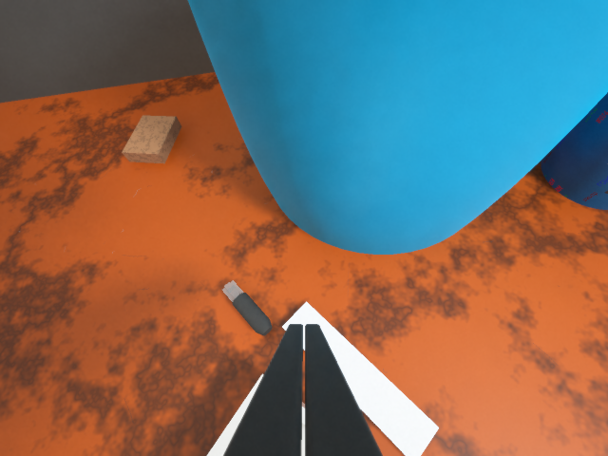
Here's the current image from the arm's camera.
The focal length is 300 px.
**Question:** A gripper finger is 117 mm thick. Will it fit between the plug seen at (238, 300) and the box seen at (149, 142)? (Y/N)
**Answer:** Y

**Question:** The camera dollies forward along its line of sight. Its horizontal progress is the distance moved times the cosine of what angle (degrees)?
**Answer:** 60

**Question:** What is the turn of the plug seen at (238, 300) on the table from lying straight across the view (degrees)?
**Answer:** 46

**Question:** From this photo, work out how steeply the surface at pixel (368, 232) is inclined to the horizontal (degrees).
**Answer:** 83

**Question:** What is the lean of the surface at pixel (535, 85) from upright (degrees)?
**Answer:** 1

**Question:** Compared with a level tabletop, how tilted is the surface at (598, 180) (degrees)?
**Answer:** 84

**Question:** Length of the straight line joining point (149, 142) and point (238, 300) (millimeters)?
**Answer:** 211

